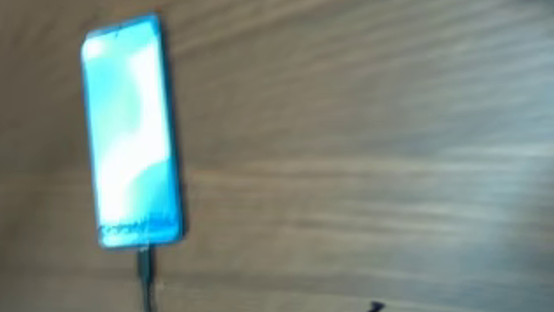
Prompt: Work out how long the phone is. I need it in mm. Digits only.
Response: 160

